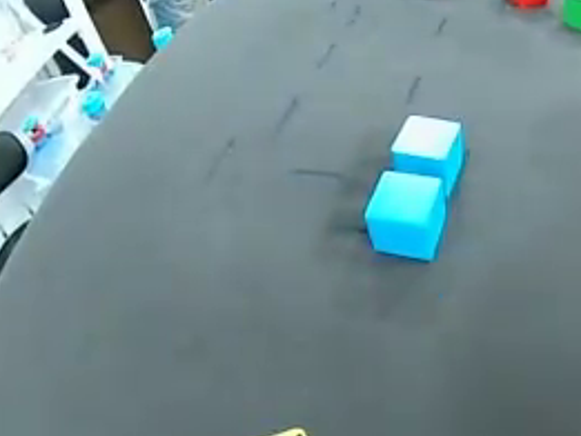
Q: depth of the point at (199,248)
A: 28.2 cm
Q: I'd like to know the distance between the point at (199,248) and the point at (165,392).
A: 8.8 cm
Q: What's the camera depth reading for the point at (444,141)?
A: 23.2 cm
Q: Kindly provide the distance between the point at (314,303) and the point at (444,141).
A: 10.6 cm
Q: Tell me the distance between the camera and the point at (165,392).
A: 23.1 cm
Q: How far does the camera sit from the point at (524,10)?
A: 34.8 cm
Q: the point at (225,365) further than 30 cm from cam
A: nope
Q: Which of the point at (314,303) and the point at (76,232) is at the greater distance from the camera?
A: the point at (76,232)
